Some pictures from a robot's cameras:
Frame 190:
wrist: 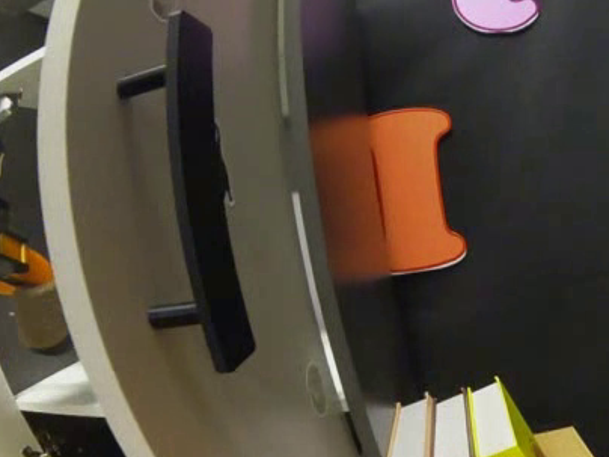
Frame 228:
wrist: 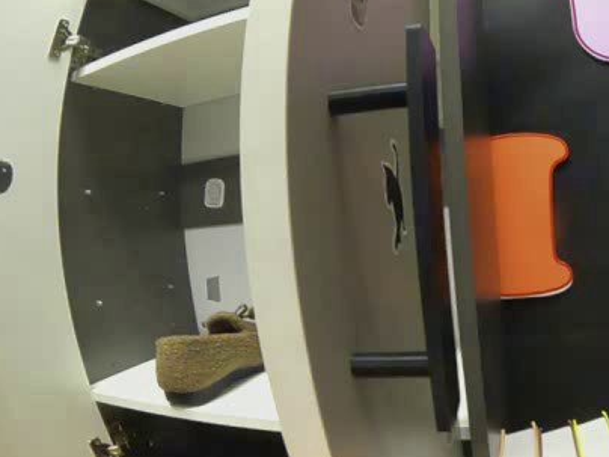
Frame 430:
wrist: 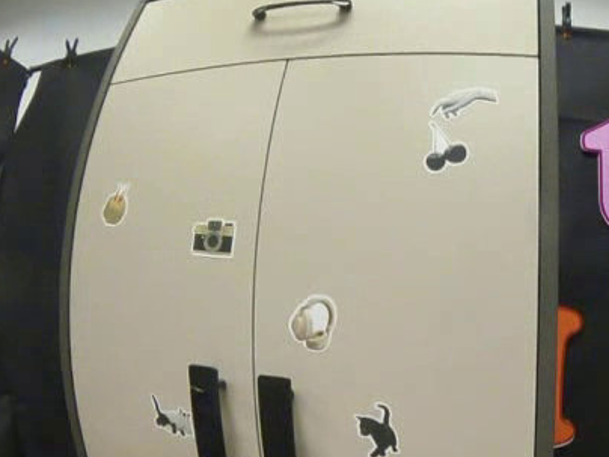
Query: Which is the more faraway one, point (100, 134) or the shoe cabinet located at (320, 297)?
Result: Point (100, 134)
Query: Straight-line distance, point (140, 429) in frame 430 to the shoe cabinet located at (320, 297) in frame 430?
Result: 268 millimetres
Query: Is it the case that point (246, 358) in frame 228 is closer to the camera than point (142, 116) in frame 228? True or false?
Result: True
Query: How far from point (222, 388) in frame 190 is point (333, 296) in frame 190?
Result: 175 millimetres
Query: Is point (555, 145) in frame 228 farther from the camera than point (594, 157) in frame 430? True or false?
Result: False
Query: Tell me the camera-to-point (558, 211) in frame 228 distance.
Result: 705 millimetres
